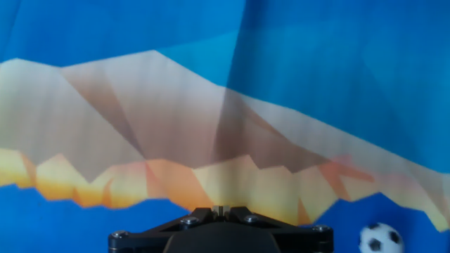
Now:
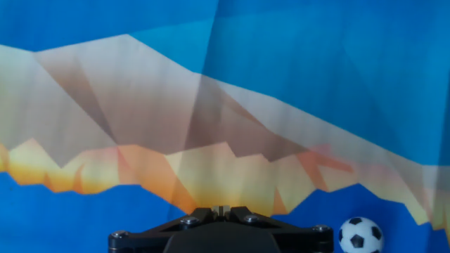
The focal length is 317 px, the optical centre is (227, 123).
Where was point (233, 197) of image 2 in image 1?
[256, 208]
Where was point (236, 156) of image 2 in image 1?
[259, 168]
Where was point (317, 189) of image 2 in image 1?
[339, 199]
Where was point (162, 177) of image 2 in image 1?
[189, 189]
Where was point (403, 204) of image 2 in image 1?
[423, 211]
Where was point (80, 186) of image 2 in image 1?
[109, 200]
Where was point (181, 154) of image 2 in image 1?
[208, 167]
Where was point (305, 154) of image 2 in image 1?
[327, 165]
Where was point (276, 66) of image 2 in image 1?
[298, 79]
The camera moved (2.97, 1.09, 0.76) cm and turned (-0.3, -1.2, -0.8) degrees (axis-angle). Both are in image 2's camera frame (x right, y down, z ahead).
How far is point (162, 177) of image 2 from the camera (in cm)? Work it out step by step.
In image 1: (189, 189)
Lens distortion: small
With the camera's turn undone = (189, 189) rotated by (0.3, 1.2, 0.8) degrees = (195, 187)
Disparity in x = 195 - 162 = 33 px
Pixels from centre = 195 - 227 = -32 px
Depth = (focal length × move right - pixels from centre × move ahead) / disparity = (317 × 2.97 - (-32) × 0.76) / 33 = (941.49 - (-24.32)) / 33 = 965.81 / 33 = 29.3 cm
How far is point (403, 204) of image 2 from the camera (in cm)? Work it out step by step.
In image 1: (423, 211)
Lens distortion: small
With the camera's turn undone = (423, 211) rotated by (0.3, 1.2, 0.8) degrees = (431, 213)
Disparity in x = 431 - 403 = 28 px
Pixels from centre = 431 - 227 = 204 px
Depth = (focal length × move right - pixels from centre × move ahead) / disparity = (317 × 2.97 - 204 × 0.76) / 28 = (941.49 - 155.04) / 28 = 786.45 / 28 = 28.1 cm
